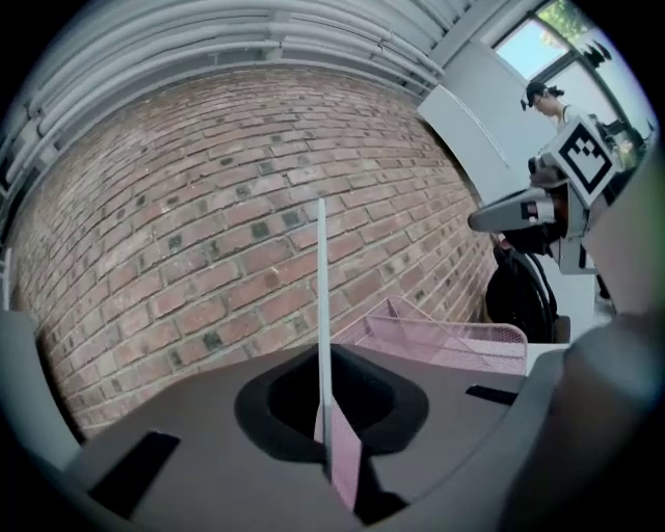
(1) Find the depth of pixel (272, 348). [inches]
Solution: About 11.8 in.
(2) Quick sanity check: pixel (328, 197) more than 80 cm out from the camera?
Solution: nope
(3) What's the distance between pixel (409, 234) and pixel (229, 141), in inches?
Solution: Somewhere around 25.4 in.
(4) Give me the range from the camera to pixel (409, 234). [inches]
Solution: That's 19.2 in.
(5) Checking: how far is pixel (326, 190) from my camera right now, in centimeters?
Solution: Pixel (326, 190) sits about 41.4 cm away.
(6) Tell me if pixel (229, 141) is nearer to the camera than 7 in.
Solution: nope
